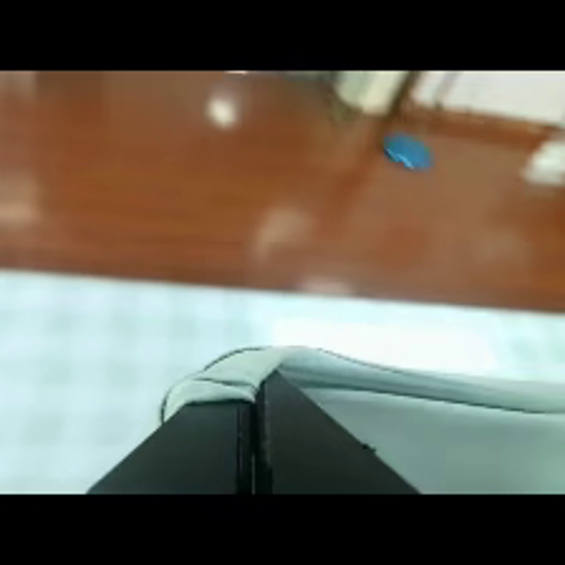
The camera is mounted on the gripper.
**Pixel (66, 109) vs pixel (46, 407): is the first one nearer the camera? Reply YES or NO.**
NO

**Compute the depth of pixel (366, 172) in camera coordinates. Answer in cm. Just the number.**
116.5

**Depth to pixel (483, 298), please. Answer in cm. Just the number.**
100.4

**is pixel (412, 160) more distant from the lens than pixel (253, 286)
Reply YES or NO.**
YES

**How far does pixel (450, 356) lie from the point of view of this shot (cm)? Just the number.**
90.5

